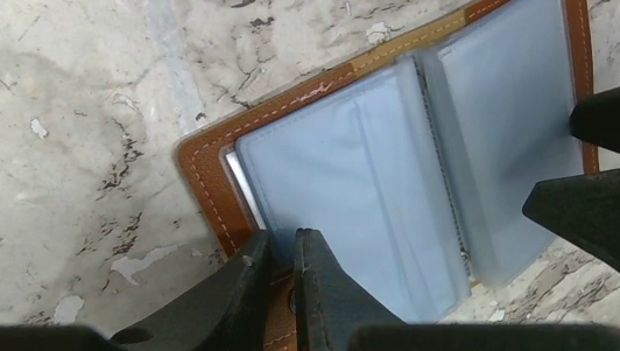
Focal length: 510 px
excess range of the spot at pixel (258, 148) relative to the spot at pixel (326, 325): 6.5 centimetres.
farther from lens, the spot at pixel (25, 345) or the spot at pixel (502, 233): The spot at pixel (502, 233).
shallower of the spot at pixel (15, 16) and the spot at pixel (484, 190): The spot at pixel (15, 16).
